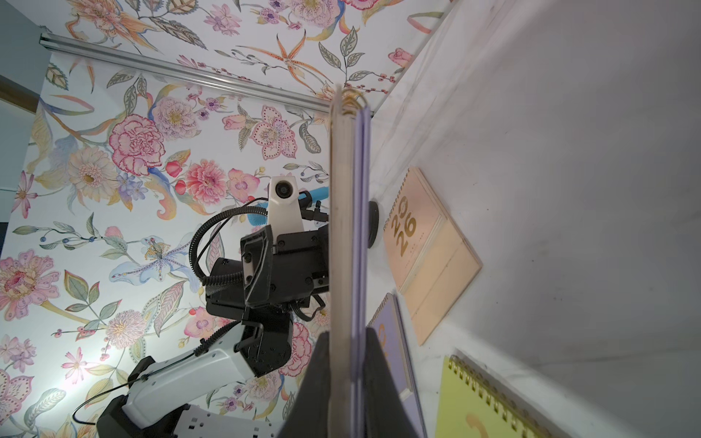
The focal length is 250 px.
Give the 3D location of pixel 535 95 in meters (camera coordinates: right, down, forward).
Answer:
(0.171, -0.095, 0.216)

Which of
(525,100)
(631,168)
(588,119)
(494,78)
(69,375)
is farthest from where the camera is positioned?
(69,375)

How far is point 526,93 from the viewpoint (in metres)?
0.23

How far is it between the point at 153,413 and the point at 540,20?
59.7 cm

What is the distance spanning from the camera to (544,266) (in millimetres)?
187

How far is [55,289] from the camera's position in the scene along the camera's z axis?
0.67m

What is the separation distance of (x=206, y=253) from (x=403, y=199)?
62.9cm

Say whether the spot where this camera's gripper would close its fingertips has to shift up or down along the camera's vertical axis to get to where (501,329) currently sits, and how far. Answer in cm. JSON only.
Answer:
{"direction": "down", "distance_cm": 4.8}

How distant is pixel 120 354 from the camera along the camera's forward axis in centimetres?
69.3

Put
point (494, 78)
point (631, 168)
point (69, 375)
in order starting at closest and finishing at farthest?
1. point (631, 168)
2. point (494, 78)
3. point (69, 375)

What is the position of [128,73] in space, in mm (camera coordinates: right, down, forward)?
(-642, -380, 733)

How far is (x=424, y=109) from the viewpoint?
0.42 metres

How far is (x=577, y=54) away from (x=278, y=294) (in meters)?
0.31

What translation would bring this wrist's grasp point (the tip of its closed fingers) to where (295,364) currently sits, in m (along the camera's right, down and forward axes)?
(-0.149, 0.408, 0.685)

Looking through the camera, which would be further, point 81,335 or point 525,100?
point 81,335

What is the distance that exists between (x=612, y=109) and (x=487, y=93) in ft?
0.44

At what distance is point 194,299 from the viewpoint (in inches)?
29.08

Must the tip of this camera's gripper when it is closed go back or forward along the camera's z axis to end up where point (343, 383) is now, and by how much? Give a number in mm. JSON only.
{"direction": "back", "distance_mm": 20}

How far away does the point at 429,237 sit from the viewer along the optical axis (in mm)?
330

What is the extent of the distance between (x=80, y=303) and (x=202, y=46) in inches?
29.07

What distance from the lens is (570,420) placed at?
159 mm

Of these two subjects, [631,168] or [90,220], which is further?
[90,220]

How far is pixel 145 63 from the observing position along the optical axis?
2.360 feet

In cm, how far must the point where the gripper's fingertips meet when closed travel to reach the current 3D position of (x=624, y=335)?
16.7

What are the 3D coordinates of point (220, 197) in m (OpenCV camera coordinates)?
(-0.381, -0.037, 0.766)

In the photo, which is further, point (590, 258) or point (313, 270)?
point (313, 270)

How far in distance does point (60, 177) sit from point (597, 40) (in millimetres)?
1110
